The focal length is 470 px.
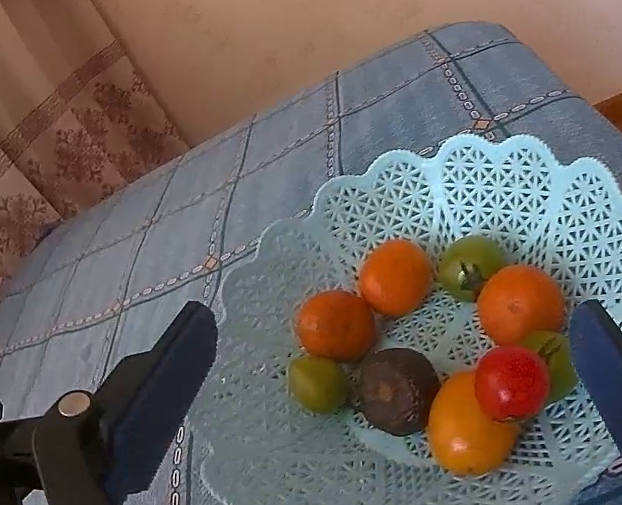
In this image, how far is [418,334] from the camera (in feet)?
0.752

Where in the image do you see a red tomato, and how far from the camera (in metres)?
[510,381], 0.142 metres

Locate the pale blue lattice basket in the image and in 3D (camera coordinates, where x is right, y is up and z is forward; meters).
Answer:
[544,183], at (0.112, 0.031, 0.201)

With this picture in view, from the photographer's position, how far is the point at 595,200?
0.172 meters

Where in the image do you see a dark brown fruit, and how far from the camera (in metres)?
(397, 390), 0.184 metres

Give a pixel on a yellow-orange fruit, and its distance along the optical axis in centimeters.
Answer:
[465,428], 15.3 centimeters

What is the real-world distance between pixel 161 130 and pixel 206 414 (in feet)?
3.925

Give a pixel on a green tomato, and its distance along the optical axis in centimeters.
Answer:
(471, 266), 20.5 centimeters

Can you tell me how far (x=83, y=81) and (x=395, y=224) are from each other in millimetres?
1140

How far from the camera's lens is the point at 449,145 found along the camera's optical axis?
0.237 m

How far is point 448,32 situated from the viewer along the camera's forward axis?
1.507 feet

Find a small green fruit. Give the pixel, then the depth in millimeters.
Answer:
(317, 383), 211 millimeters

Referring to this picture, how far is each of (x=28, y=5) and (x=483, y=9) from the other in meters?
1.185

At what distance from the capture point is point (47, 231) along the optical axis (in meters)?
0.789

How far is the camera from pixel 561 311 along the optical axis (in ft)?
0.562

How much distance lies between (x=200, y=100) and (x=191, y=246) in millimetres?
933

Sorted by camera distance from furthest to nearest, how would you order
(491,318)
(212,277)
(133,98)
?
(133,98) → (212,277) → (491,318)

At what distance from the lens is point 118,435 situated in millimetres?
75

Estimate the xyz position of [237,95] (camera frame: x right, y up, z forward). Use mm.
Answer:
(-212, 427, 1227)

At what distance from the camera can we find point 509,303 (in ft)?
0.583

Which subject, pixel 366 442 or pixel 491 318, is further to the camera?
pixel 366 442

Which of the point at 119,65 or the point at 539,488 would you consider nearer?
the point at 539,488

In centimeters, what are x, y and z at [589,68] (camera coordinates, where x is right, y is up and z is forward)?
(79.3, 51.4, 108.0)
